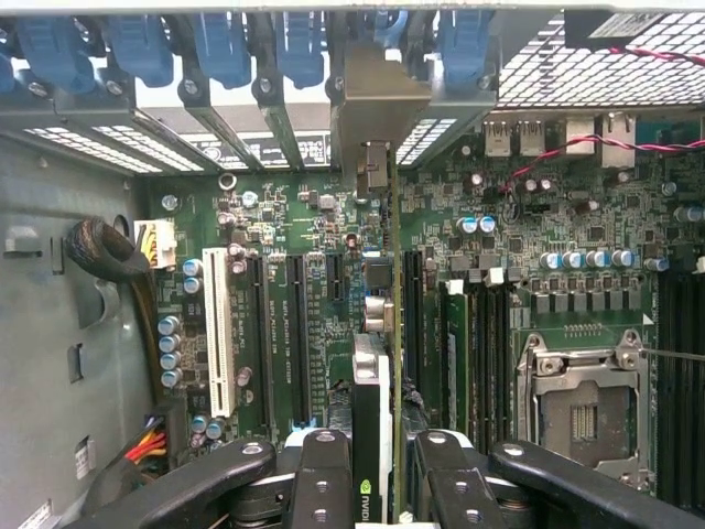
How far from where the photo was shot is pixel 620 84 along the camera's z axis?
0.557 ft

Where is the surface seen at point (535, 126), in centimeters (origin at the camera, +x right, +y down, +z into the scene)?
(9.2, -7.2, 21.6)

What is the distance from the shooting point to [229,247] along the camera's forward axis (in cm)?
22.0

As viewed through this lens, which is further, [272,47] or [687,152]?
[687,152]

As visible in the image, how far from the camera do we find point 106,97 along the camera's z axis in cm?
11.7

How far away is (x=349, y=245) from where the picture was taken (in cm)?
23.0

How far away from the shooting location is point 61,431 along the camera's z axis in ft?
0.52

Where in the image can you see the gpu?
(373,386)

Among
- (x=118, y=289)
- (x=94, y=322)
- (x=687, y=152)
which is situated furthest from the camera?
(x=687, y=152)

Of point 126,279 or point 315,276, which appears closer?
point 126,279

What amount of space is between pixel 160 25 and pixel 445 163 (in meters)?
0.16

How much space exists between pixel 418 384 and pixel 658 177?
175 millimetres

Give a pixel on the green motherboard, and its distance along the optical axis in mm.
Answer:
(529,220), 235 mm

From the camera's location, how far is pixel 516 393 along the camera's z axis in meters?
0.24

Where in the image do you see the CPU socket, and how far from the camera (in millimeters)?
(578, 413), 240 millimeters

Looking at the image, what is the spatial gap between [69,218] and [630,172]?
10.82 inches

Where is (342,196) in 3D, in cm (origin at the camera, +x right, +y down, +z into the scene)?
(-0.5, -3.9, 23.0)

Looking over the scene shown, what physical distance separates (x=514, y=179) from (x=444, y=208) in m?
0.04

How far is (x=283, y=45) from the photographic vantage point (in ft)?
0.35

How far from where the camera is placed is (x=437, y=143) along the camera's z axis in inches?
6.82
